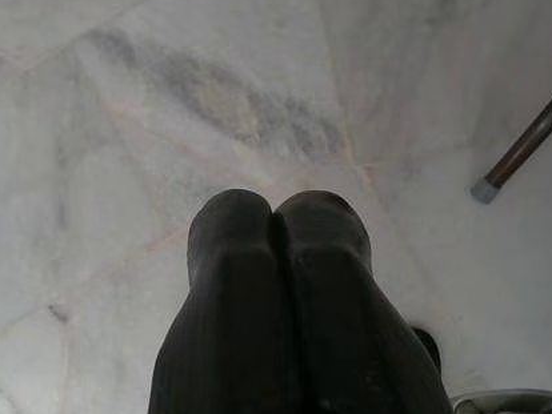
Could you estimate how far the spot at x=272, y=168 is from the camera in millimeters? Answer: 691 mm.
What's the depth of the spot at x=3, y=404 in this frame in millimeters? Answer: 686 mm.
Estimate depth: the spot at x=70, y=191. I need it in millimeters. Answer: 712 mm.
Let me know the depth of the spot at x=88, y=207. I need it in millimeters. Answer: 706 mm.
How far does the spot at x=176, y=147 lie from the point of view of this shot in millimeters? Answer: 706 mm.
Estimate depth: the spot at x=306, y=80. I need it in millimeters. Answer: 704 mm.
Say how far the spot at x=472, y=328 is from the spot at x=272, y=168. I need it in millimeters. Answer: 296 mm.
